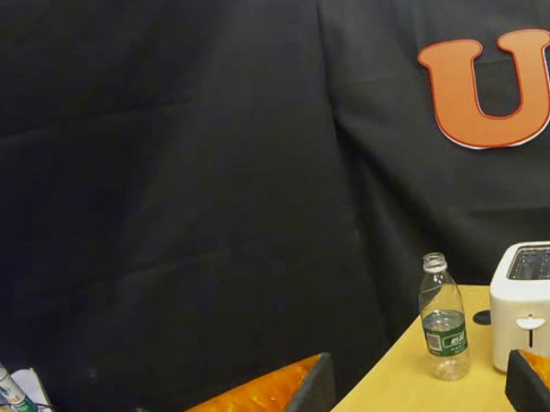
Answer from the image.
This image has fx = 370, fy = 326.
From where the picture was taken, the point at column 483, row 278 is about 685 mm away.
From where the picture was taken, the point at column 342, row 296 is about 828 mm away.
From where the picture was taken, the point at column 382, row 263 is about 853 mm away.
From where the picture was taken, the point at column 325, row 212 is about 812 mm away.
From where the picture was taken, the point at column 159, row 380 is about 642 mm away.
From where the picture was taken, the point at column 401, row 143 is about 747 mm away.
